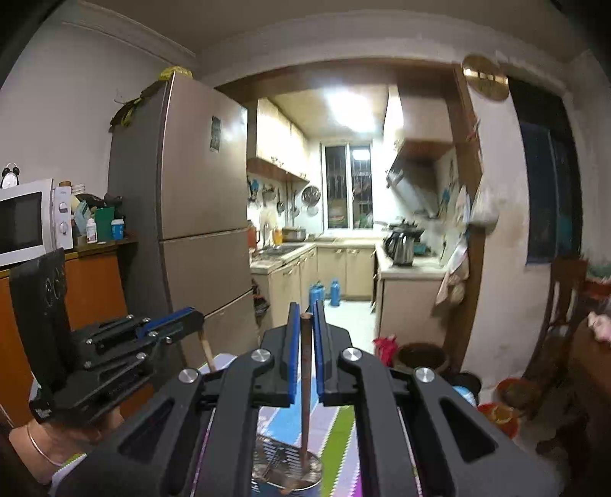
### Calculate the distance from the tall fridge located at (198, 214) to the spot at (427, 195). Answer in cm.
185.8 cm.

### Please tell me the depth of the spot at (269, 250) as seen from the camera. Answer in cm.
247.0 cm.

### For this image, is the tall fridge located at (198, 214) less than 180 cm away from the camera?
Yes.

